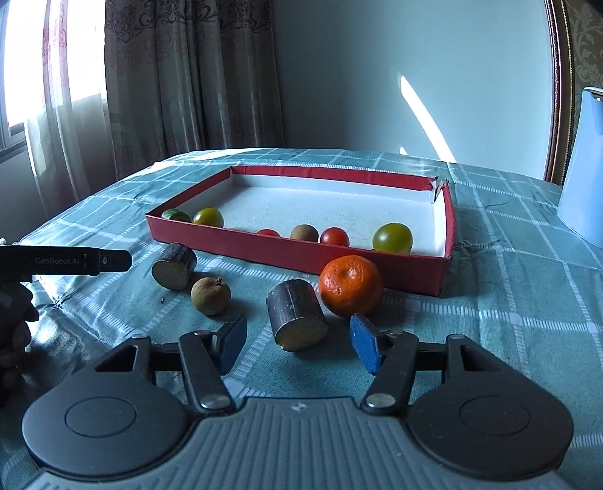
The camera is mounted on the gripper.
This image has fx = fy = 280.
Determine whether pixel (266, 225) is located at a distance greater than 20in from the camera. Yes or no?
No.
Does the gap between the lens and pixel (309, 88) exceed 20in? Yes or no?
Yes.
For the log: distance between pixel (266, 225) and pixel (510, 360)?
10.6in.
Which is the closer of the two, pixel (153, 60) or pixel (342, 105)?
Pixel (153, 60).
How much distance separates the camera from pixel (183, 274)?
8.7in.
